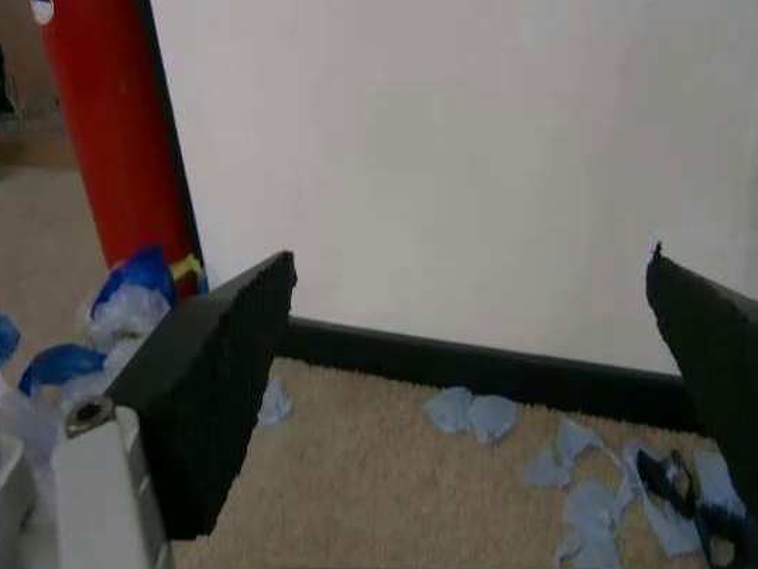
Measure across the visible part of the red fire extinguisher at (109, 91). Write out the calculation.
True span ≈ 12.3 cm
Edges: (60, 102), (162, 81)
Apparent span = √((162 - 60)² + (102 - 81)²) = 104 px
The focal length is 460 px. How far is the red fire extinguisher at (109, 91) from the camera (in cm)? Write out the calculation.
Depth = focal length · true span / apparent span = 460 · 12.3 / 104 = 54.4 cm
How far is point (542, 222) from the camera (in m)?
0.469
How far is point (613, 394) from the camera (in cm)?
49.6
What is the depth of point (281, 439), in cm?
51.1
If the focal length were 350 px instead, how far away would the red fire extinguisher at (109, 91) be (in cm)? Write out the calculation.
Depth = focal length · true span / apparent span = 350 · 12.3 / 104 = 41.4 cm
